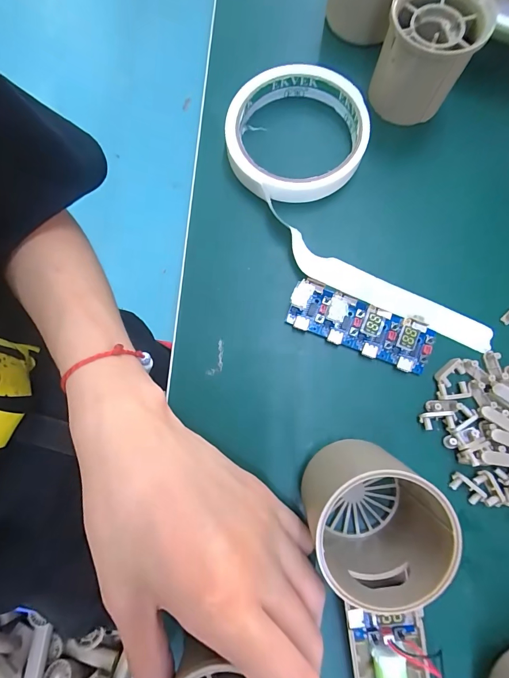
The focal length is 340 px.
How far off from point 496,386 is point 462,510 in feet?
0.236

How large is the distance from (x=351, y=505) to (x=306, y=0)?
480mm

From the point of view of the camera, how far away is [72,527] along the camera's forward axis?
0.281 metres

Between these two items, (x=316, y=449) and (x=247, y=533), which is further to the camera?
(x=316, y=449)

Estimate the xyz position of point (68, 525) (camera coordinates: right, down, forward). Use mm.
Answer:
(-153, 153, 280)

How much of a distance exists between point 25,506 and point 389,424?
281 millimetres

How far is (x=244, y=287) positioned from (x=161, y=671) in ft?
0.641

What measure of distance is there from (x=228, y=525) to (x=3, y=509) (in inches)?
8.62

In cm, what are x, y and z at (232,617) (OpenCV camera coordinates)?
(-0.9, 10.7, 13.2)

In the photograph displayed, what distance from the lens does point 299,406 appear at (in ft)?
0.678

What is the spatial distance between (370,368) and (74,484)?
0.250 metres

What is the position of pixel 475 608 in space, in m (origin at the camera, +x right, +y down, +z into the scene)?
(0.116, 0.142, 0.183)

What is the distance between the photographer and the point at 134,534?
14.3 cm

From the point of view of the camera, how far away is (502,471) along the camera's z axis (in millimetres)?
195

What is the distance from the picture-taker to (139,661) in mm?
149

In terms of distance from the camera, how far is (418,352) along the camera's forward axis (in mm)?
206

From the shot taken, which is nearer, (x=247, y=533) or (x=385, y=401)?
(x=247, y=533)

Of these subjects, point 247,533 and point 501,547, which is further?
point 501,547

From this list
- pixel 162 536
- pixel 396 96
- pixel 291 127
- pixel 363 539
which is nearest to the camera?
pixel 162 536

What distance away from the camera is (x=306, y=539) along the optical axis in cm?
17.8

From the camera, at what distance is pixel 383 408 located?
0.207 m

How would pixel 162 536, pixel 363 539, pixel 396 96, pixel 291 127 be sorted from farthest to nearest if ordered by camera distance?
pixel 291 127 → pixel 396 96 → pixel 363 539 → pixel 162 536

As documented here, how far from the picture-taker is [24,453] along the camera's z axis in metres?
0.270
